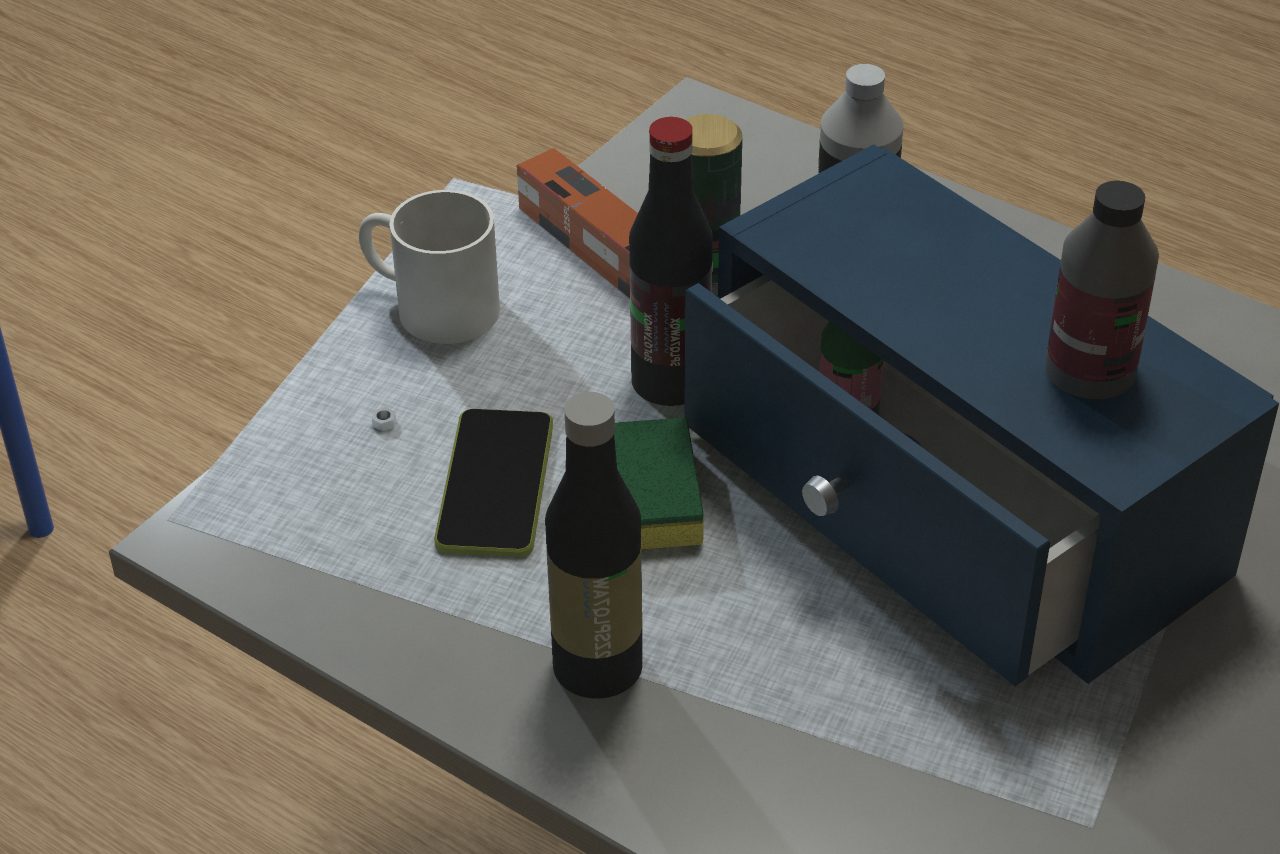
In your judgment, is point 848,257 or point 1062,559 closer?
point 1062,559

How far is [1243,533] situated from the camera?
151.3 cm

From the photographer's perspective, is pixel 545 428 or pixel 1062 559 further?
pixel 545 428

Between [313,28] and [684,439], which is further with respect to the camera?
[313,28]

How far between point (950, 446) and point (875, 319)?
6.29 inches

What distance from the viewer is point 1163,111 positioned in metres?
3.10

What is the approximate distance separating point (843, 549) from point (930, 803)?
210mm

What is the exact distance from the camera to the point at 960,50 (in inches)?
126.66

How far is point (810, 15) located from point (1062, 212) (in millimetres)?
566

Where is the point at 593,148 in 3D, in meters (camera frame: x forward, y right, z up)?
(3.050, -0.063, 0.380)

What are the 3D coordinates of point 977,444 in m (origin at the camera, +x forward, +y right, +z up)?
(1.618, 0.244, -0.013)

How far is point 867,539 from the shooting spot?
4.960ft

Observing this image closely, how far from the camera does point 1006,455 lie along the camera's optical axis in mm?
1609

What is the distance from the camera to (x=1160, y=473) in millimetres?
1388

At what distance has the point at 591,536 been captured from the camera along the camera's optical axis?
137.0 cm

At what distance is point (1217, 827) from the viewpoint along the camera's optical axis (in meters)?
1.39

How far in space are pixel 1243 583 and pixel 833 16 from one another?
6.201 feet

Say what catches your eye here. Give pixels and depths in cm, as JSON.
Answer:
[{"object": "bottle", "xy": [666, 264], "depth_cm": 158.4}, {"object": "sponge", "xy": [661, 480], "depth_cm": 157.4}]
